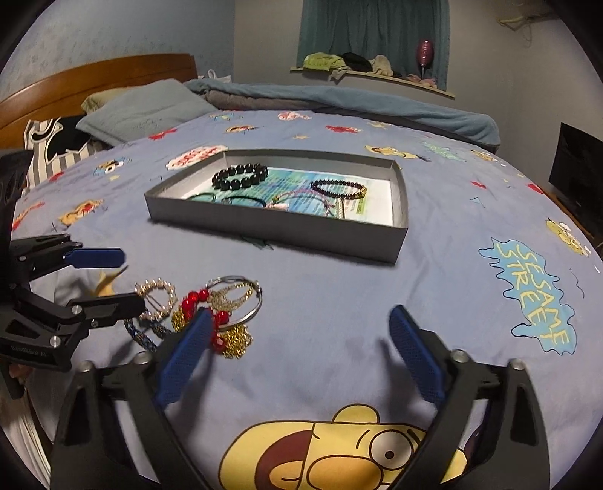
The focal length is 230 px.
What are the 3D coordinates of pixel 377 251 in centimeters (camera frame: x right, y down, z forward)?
(6.4, 0.4, 18.1)

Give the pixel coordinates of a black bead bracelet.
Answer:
(241, 175)

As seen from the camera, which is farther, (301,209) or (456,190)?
(456,190)

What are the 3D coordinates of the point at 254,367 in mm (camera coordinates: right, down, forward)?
(-24, 67, 115)

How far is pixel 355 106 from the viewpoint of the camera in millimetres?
976

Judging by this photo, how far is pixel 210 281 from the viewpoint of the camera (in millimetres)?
167

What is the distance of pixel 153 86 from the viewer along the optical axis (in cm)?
84.0

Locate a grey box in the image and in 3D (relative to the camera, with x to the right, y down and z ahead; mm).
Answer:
[283, 226], at (-13, -17, 195)

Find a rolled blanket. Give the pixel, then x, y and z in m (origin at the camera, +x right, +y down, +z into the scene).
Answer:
(358, 102), at (0.300, -0.722, 0.970)

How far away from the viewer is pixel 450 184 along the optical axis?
0.348 m

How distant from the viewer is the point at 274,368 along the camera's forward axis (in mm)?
115

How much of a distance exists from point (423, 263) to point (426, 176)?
10.67 inches

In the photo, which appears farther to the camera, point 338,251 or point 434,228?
point 434,228

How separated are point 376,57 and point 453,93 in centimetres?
93.4

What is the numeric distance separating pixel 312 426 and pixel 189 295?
0.116 meters

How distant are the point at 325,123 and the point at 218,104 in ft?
2.483

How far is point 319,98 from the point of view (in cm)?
99.9

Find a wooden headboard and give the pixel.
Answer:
(94, 75)

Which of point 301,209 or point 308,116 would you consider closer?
point 301,209

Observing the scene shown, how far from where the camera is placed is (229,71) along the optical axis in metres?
1.856

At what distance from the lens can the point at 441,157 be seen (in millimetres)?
510
